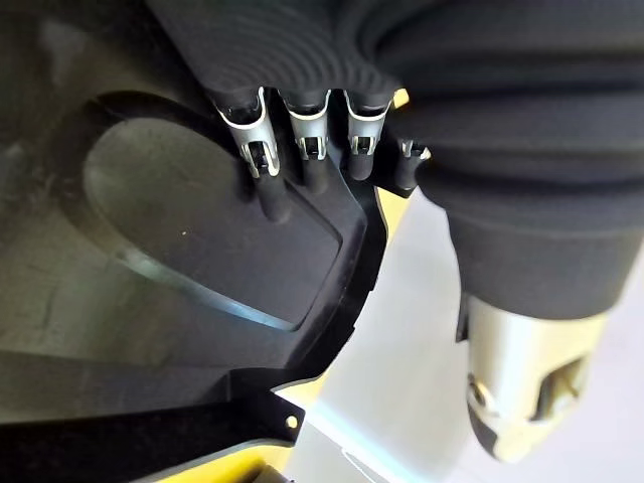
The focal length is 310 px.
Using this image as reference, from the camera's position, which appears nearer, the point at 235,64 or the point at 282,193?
the point at 235,64

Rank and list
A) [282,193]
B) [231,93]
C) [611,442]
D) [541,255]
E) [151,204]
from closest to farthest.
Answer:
[541,255]
[231,93]
[151,204]
[282,193]
[611,442]

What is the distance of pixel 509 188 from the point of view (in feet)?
0.183

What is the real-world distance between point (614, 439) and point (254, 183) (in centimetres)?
79.1

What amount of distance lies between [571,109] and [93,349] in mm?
149

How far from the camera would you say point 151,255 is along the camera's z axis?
0.398 ft

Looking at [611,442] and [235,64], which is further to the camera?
[611,442]

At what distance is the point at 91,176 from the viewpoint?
101mm

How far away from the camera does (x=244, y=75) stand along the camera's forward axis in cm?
7.4

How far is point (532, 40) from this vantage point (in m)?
0.042

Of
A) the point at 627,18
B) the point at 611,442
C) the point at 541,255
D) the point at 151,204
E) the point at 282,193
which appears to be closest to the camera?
the point at 627,18

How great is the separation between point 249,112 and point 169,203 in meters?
0.050

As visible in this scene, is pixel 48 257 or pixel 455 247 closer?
pixel 455 247

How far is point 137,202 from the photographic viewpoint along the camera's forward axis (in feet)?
0.369

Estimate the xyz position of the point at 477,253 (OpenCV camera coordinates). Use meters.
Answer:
(0.032, -0.001, 0.067)

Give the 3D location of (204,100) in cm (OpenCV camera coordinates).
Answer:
(-4.7, -6.1, 12.0)

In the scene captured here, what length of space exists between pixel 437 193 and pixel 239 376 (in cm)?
15.1

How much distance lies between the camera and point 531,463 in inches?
24.05

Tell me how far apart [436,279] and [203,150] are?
0.697 metres

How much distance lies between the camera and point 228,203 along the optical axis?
0.461 feet

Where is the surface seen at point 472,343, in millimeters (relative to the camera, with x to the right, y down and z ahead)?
(37, 22, 81)

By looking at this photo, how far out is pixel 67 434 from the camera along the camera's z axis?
0.353 ft

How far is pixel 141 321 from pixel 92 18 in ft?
0.329
